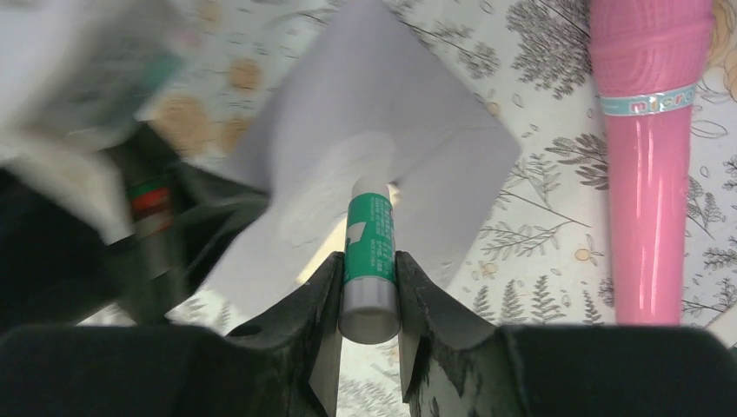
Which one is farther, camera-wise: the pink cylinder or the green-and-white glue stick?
pink cylinder
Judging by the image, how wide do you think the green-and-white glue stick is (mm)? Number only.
17
